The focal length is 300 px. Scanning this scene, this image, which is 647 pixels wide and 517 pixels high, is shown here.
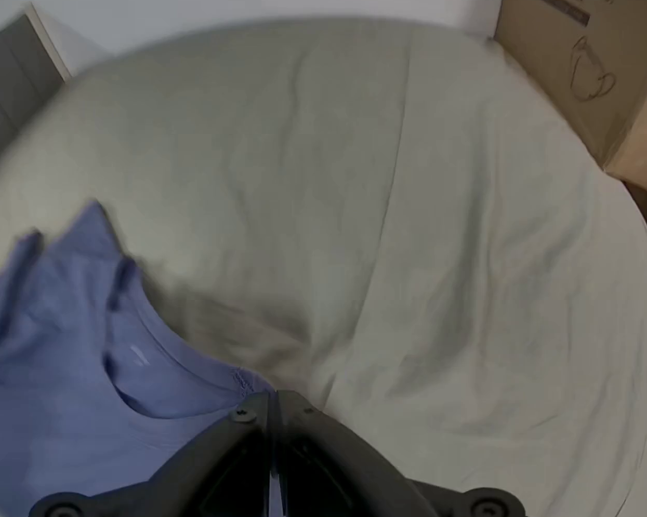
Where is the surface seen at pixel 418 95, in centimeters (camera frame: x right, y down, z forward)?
(15.3, -24.9, 40.4)

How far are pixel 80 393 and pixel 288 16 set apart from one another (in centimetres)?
97.1

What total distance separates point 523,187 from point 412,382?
27.7 centimetres

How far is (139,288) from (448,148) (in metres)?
0.380

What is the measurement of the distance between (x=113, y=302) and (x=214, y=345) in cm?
11.2

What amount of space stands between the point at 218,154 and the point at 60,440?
1.190 ft

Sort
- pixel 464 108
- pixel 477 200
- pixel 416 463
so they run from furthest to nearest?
pixel 464 108, pixel 477 200, pixel 416 463

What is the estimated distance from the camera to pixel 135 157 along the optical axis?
0.346 metres

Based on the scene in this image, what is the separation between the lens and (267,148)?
0.335 meters

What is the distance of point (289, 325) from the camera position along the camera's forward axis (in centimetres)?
23.0

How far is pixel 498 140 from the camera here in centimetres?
35.6

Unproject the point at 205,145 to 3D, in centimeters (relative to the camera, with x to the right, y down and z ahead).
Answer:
(-14.9, -14.9, 34.6)

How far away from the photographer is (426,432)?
0.615 feet

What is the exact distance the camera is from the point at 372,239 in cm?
27.0

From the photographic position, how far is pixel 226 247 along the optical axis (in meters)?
0.266

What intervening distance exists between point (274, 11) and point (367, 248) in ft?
2.735

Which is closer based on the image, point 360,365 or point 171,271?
point 360,365

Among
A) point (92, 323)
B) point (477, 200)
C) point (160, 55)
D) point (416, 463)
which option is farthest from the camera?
point (160, 55)

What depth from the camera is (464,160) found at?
1.077 ft

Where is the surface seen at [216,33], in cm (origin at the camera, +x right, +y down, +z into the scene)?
(-26.7, -62.6, 62.4)

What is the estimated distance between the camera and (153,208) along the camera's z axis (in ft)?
0.966

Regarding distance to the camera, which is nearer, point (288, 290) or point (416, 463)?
point (416, 463)

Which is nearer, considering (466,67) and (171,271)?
(171,271)
